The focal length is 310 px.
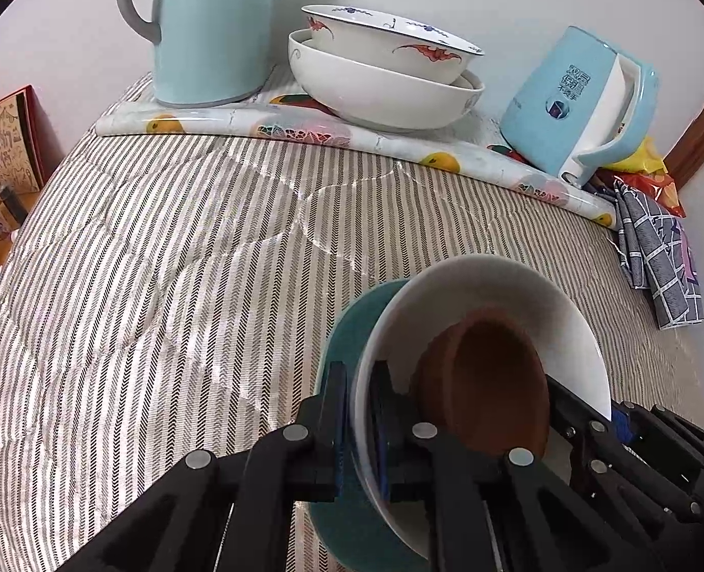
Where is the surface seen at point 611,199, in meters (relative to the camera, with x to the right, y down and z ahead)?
(0.340, -0.116, 0.296)

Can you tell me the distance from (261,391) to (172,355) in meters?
0.053

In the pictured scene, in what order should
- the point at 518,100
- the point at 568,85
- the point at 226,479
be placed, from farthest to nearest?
the point at 518,100
the point at 568,85
the point at 226,479

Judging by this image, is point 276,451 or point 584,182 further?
point 584,182

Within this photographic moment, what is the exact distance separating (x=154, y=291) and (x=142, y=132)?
0.546ft

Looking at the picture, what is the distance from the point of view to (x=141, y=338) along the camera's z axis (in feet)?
0.472

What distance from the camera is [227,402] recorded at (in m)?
0.140

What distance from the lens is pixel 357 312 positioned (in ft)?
0.457

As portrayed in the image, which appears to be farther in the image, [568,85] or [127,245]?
[568,85]

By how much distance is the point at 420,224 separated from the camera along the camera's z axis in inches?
8.85

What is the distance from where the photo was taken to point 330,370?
4.22 inches

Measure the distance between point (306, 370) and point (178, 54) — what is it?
288 millimetres

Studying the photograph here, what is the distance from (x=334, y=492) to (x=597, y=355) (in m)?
0.128

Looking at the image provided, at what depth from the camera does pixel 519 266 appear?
0.120m

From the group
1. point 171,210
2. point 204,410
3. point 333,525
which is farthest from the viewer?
point 171,210

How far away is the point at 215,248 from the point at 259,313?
0.172ft

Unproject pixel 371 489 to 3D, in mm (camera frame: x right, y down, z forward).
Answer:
(5, 56, 73)

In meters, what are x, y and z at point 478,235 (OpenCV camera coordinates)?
(0.101, -0.040, 0.235)

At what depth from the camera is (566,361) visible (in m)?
0.125

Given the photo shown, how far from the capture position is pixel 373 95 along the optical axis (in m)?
0.207

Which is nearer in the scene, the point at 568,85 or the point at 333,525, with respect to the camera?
the point at 333,525

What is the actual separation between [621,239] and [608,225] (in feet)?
0.084

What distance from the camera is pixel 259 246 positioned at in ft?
0.616
